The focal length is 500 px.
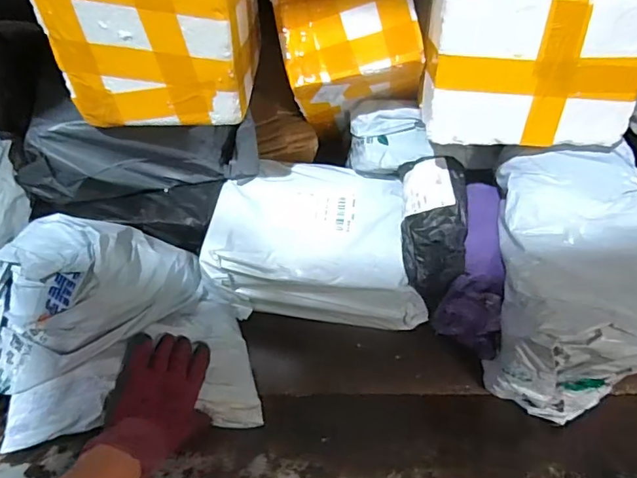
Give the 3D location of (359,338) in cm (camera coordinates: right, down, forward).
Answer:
(5.6, 13.8, 69.6)

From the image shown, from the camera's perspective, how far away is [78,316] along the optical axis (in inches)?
21.00

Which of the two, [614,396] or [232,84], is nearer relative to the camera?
[232,84]

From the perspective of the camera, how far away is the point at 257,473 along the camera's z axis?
0.52m

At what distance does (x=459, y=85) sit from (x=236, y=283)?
367mm

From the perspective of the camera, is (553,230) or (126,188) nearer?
(553,230)

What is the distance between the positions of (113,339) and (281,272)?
209 millimetres

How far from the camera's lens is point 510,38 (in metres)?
0.53

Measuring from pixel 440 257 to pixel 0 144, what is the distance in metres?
0.61

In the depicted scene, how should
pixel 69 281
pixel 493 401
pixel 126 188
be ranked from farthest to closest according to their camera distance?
pixel 126 188 > pixel 493 401 > pixel 69 281

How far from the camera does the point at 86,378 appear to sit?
1.769 feet

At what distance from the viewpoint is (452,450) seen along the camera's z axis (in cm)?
55.6

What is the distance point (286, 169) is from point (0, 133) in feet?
1.31

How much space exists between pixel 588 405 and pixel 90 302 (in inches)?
22.44

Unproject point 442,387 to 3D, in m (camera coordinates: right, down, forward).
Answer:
(0.162, 0.193, 0.654)

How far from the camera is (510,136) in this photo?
581 mm

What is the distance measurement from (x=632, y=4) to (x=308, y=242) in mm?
440

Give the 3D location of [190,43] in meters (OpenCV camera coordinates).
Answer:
(-0.134, -0.205, 0.520)

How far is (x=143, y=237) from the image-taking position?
2.129ft

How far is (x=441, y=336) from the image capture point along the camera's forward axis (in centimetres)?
69.1

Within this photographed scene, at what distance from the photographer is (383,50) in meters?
0.61

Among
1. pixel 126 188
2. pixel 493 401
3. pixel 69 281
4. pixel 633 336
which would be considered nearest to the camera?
pixel 633 336

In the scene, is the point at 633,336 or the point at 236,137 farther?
the point at 236,137
